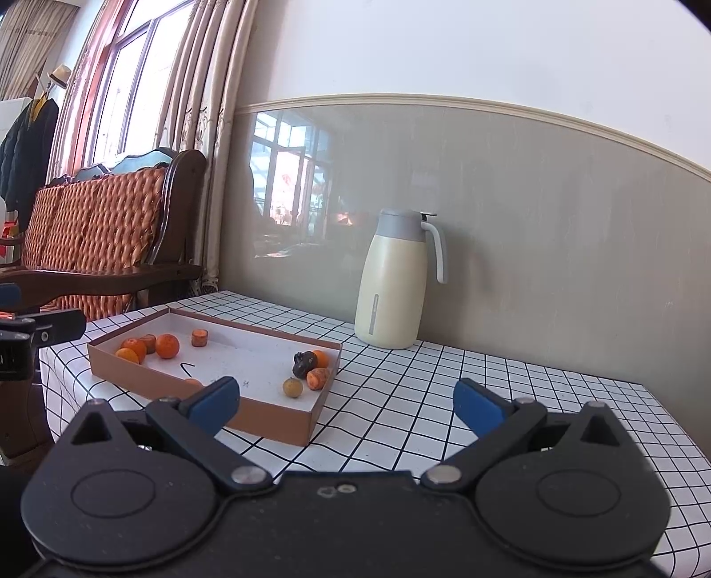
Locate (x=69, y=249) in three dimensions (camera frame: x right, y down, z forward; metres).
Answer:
(-1.123, -0.212, 0.963)

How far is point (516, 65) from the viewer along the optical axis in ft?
1.908

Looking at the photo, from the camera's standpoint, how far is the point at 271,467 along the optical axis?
0.293 meters

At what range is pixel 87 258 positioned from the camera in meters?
0.891

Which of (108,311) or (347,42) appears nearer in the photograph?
(347,42)

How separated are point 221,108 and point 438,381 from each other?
0.941m

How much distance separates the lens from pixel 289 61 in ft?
2.632

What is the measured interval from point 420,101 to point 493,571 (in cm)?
84.0

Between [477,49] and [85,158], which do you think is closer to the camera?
[477,49]

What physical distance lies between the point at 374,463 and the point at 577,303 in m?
0.595

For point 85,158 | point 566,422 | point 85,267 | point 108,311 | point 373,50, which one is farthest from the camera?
point 85,158

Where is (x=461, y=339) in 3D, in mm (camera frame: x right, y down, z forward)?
(259, 85, 736)

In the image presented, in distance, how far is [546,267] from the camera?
639 mm

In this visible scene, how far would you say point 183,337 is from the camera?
543 mm

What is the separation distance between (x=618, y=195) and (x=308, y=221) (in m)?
0.779

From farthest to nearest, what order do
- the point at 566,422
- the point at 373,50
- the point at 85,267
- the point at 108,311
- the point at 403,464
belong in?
the point at 85,267
the point at 108,311
the point at 373,50
the point at 403,464
the point at 566,422

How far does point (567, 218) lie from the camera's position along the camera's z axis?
0.602 metres

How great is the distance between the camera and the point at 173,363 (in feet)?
1.476

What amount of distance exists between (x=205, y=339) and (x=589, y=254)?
801mm

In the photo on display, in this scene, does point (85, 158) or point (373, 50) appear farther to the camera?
point (85, 158)

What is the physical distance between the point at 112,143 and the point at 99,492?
2058mm

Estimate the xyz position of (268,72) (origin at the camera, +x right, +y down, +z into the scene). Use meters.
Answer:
(-0.255, -0.719, 0.833)

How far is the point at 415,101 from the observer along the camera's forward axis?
681 mm
